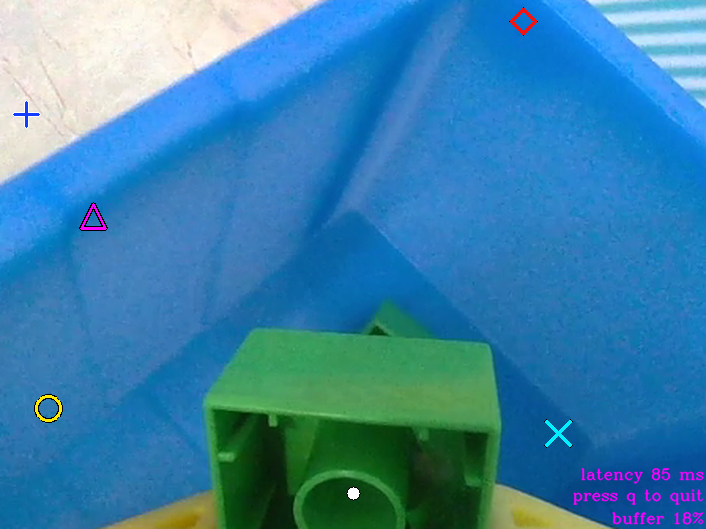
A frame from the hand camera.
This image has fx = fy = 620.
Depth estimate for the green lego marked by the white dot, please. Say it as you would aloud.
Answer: eight centimetres
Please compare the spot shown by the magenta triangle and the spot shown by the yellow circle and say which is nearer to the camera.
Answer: the spot shown by the magenta triangle
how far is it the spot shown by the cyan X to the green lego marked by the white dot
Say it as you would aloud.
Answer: sixteen centimetres
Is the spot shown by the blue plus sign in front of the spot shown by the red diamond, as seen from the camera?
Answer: no
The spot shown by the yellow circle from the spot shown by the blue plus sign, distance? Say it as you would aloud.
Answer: thirteen centimetres
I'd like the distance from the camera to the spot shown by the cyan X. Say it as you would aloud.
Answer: twenty-one centimetres
